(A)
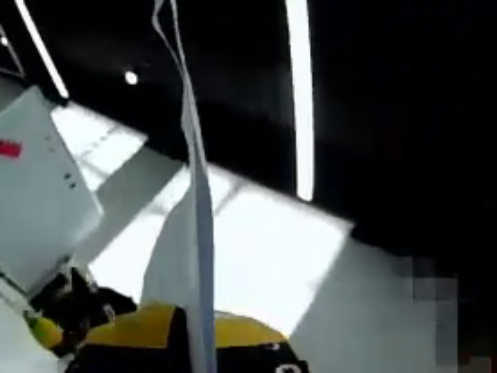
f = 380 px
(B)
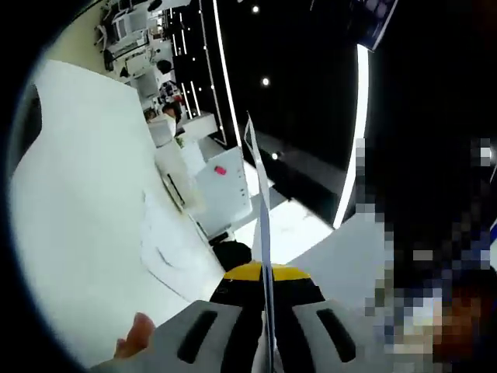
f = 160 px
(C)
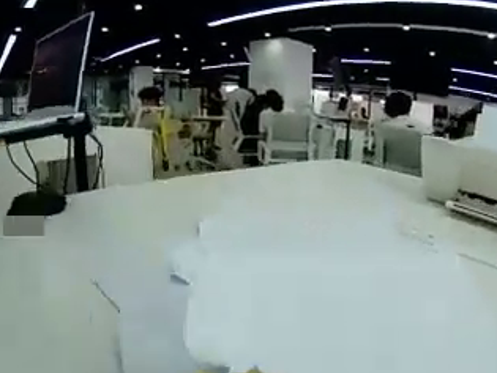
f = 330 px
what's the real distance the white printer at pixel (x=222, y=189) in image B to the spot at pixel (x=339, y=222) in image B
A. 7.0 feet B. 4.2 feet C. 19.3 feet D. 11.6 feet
A. 7.0 feet
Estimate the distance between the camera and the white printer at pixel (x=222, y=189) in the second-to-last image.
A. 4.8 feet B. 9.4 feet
A. 4.8 feet
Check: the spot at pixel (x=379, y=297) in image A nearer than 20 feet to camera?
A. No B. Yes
B. Yes
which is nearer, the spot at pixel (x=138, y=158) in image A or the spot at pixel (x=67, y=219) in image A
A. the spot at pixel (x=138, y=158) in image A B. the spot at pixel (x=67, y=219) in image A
B. the spot at pixel (x=67, y=219) in image A
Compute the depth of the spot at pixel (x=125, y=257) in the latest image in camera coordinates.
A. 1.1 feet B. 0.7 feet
A. 1.1 feet
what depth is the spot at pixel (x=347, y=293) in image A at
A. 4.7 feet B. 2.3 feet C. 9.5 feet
C. 9.5 feet
